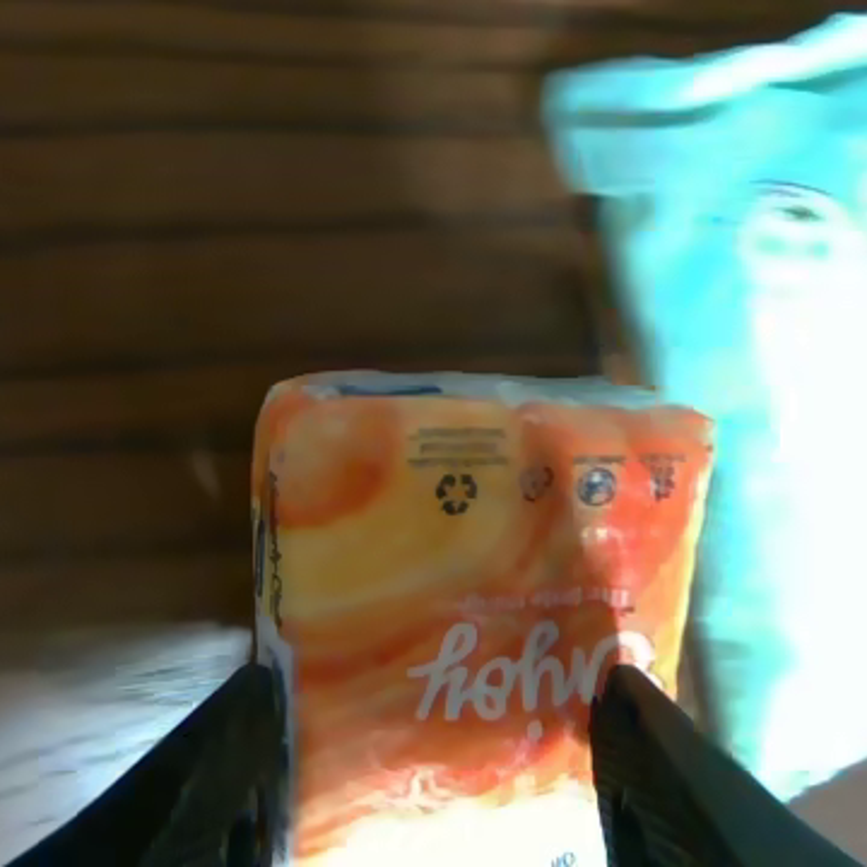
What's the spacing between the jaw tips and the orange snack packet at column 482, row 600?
2.1 centimetres
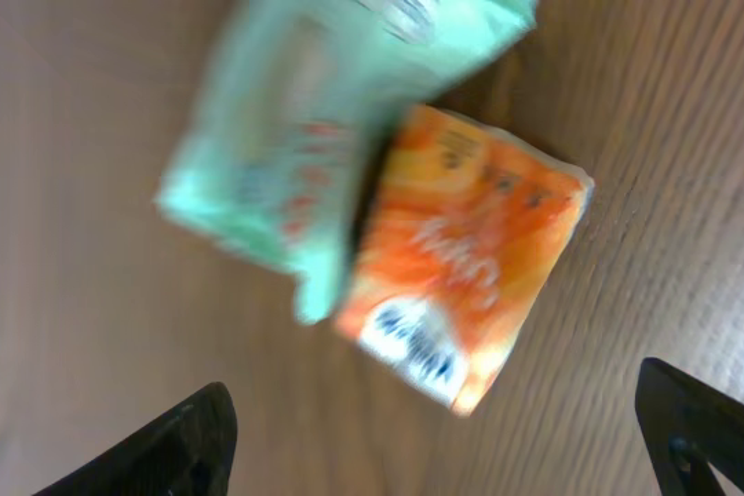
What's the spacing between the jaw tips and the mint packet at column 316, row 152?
7.7 centimetres
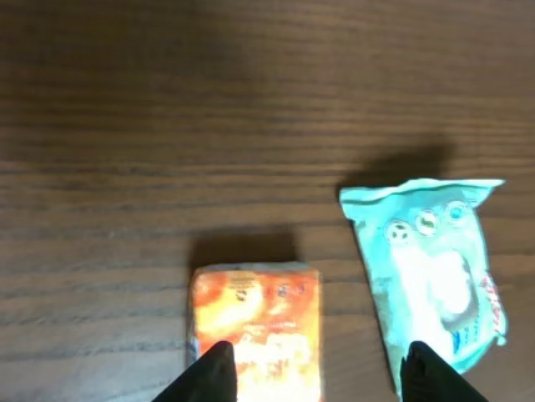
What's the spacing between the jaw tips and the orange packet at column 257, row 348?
7.2 centimetres
